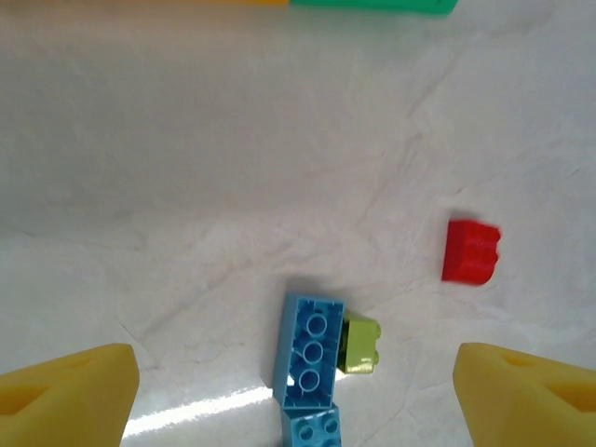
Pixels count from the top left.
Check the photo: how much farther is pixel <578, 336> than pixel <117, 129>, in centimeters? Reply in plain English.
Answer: Depth-wise, pixel <578, 336> exceeds pixel <117, 129> by 12.2 cm.
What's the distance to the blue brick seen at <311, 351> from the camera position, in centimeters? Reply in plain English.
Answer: From where the picture was taken, the blue brick seen at <311, 351> is about 22.0 cm away.
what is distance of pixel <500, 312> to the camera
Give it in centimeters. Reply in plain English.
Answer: The depth of pixel <500, 312> is 29.5 cm.
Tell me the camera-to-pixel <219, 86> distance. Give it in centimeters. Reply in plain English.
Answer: In camera coordinates, pixel <219, 86> has a depth of 22.4 cm.
